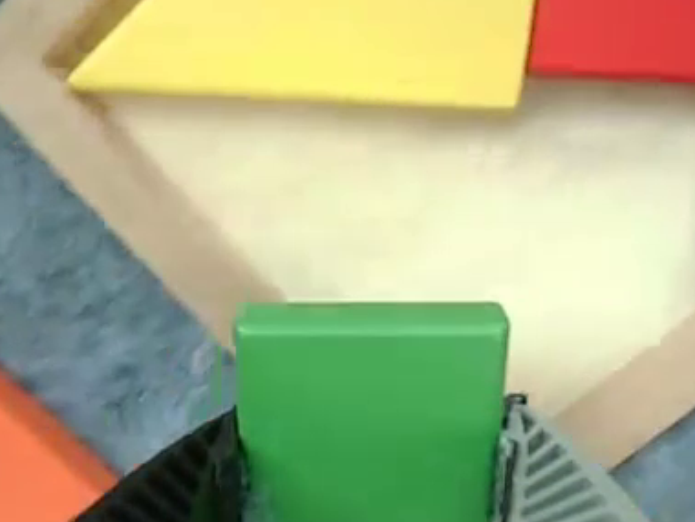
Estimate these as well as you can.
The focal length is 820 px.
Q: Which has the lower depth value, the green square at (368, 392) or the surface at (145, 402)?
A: green square at (368, 392)
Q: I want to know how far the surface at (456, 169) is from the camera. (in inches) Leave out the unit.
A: 5.2
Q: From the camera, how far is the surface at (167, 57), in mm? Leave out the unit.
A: 122
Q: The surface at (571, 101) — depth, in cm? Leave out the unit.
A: 12.8
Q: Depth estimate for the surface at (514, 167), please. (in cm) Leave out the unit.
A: 13.0
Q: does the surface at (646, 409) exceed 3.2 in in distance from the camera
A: yes
